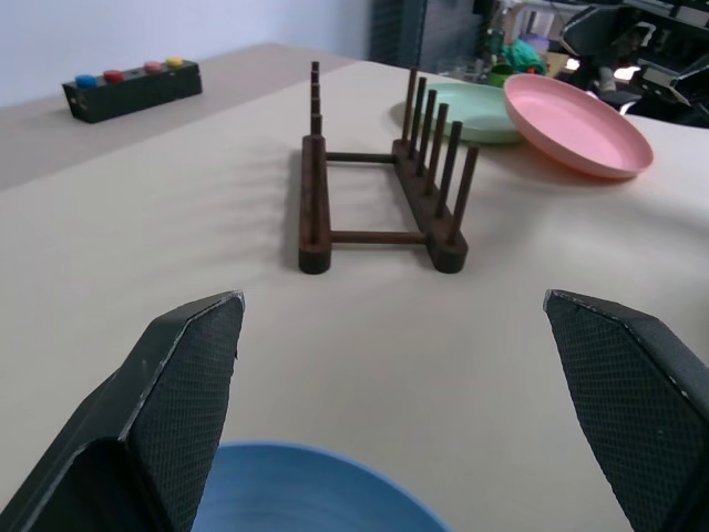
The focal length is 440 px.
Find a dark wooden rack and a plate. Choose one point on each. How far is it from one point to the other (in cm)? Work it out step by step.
Dark wooden rack: at (439, 224), depth ≈ 34.4 cm
Plate: at (569, 124), depth ≈ 55.2 cm
Offset across the image ≈ 25.6 cm
Depth offset = 55.2 − 34.4 = 20.8 cm
Straight-line distance = √(offset across the image² + depth offset²) = √(25.6² + 20.8²) = 33.0 cm
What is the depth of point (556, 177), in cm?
47.5
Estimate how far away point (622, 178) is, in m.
0.489
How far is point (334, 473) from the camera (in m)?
0.165
